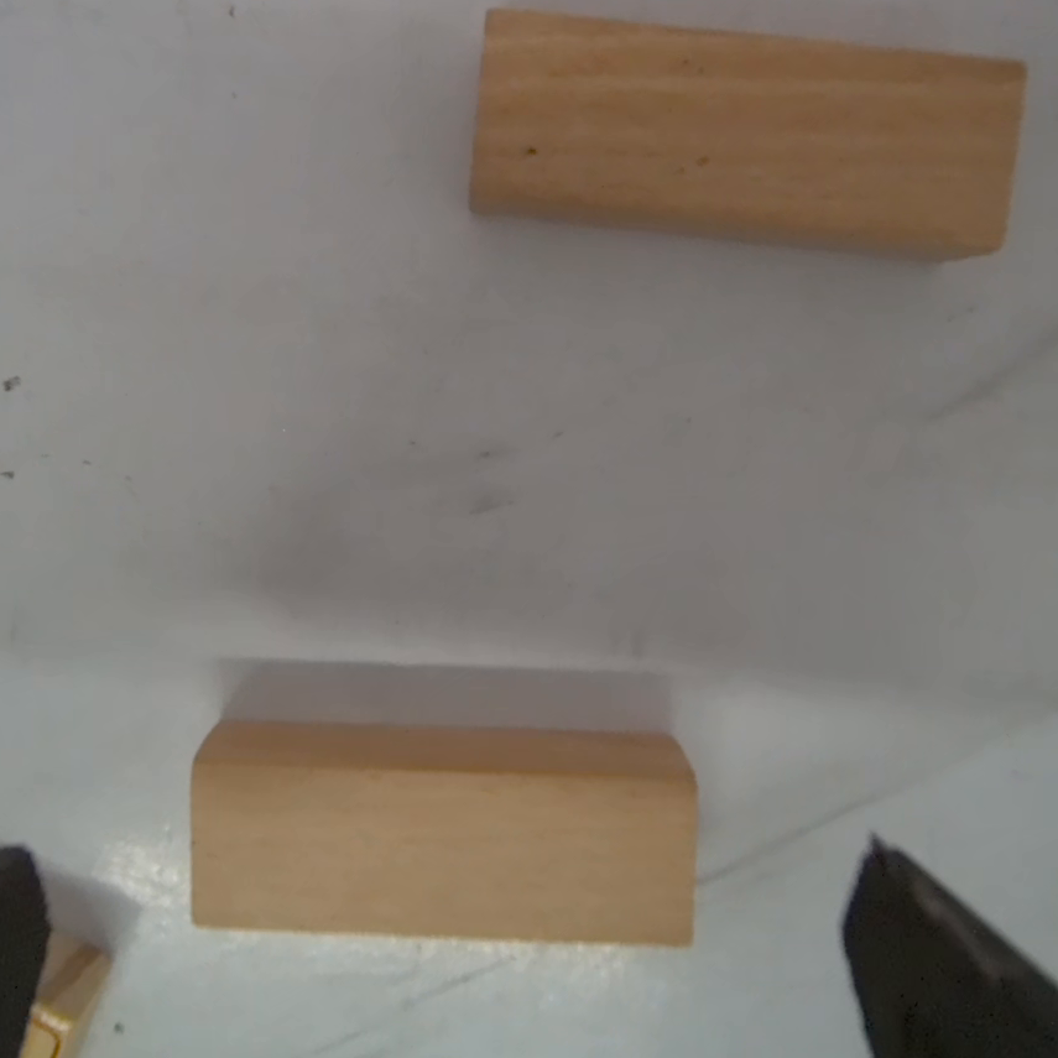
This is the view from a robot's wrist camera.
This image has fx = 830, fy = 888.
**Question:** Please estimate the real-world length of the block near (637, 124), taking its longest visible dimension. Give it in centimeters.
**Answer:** 7.4

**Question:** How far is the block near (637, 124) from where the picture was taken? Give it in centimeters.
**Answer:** 11.5

